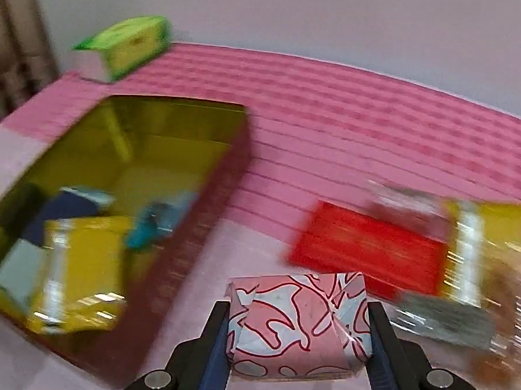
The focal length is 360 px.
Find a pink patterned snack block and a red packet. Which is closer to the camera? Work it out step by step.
Pink patterned snack block: at (301, 327), depth ≈ 10.0 cm
Red packet: at (394, 259), depth ≈ 22.6 cm
Compare the depths: 10.0 < 22.6
Answer: pink patterned snack block
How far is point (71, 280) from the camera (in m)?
0.198
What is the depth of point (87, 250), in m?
0.219
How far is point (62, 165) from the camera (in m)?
0.279
